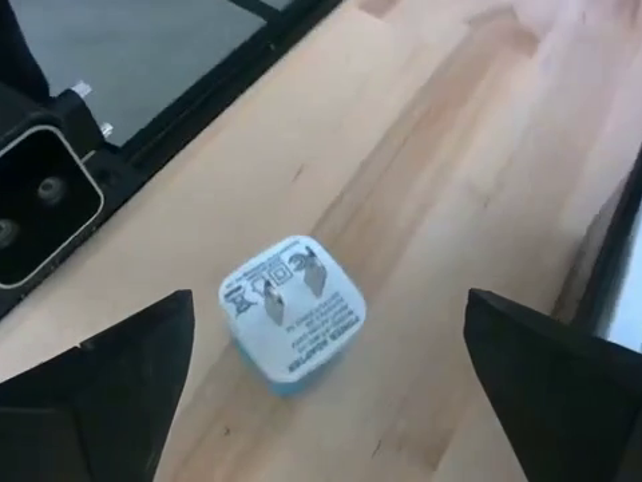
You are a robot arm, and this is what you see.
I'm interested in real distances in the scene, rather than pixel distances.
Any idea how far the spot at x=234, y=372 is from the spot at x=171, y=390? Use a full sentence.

The vector from the spot at x=234, y=372 to the spot at x=171, y=390 has a length of 54 millimetres.

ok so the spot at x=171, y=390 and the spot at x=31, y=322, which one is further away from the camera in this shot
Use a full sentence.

Comparing the spot at x=171, y=390 with the spot at x=31, y=322, the object at greater depth is the spot at x=31, y=322.

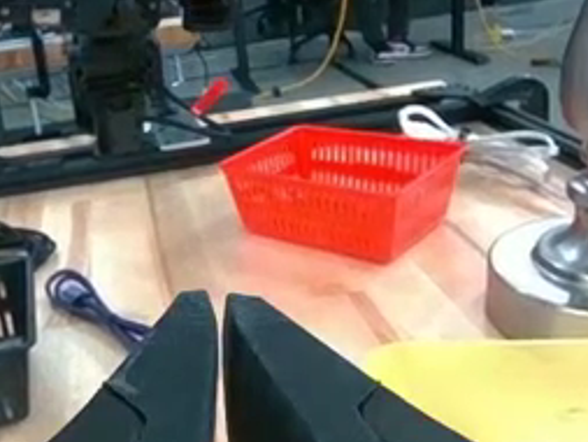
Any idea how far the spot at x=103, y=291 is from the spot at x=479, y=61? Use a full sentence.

The vector from the spot at x=103, y=291 to the spot at x=479, y=61 has a length of 4236 millimetres.

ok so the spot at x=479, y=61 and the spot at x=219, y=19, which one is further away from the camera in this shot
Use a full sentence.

Comparing the spot at x=479, y=61 with the spot at x=219, y=19, the object at greater depth is the spot at x=479, y=61.

